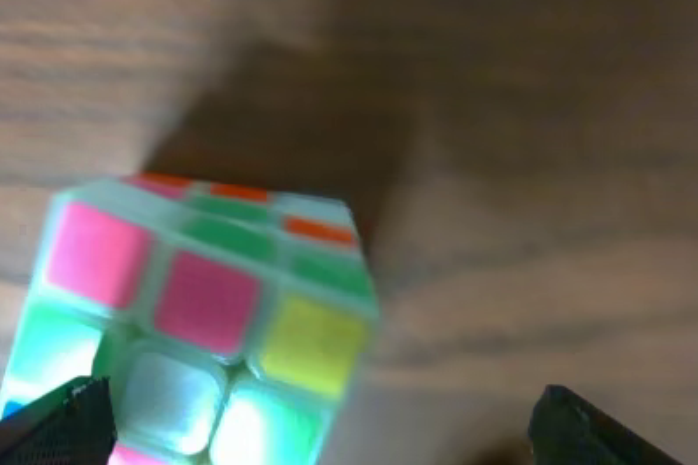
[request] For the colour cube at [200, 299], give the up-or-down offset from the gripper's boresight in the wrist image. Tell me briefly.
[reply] 1.8 cm up relative to the gripper axis.
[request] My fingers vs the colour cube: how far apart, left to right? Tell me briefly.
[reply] Around 2.0 cm left.
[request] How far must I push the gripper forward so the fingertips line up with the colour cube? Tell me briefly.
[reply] Roughly 1.1 cm.
